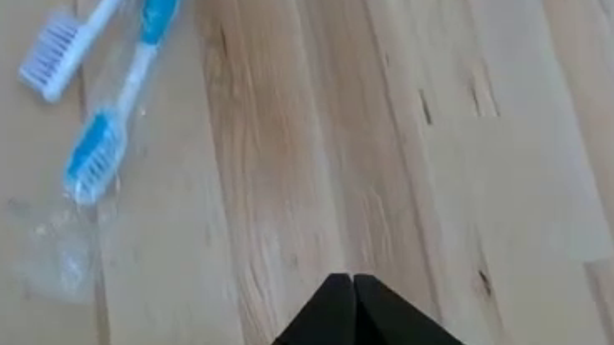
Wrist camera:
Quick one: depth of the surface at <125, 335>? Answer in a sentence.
The distance from the camera to the surface at <125, 335> is 17.4 cm.
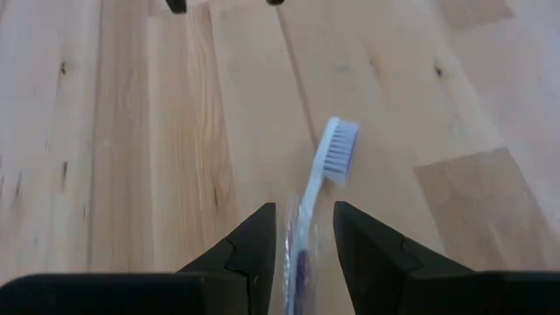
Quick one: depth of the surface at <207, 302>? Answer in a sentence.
The distance from the camera to the surface at <207, 302> is 3.5 cm.
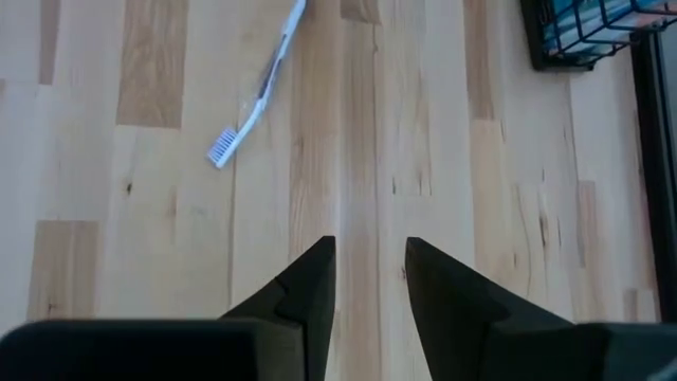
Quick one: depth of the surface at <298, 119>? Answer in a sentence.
The distance from the camera to the surface at <298, 119> is 29.7 cm.
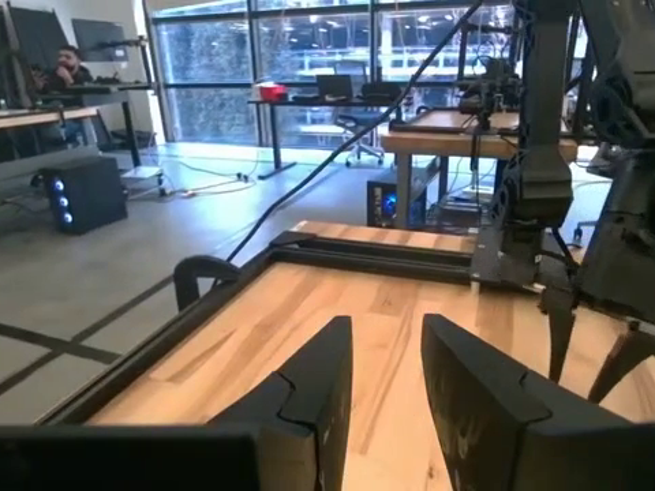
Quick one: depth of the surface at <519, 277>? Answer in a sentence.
The distance from the camera to the surface at <519, 277> is 54.4 cm.
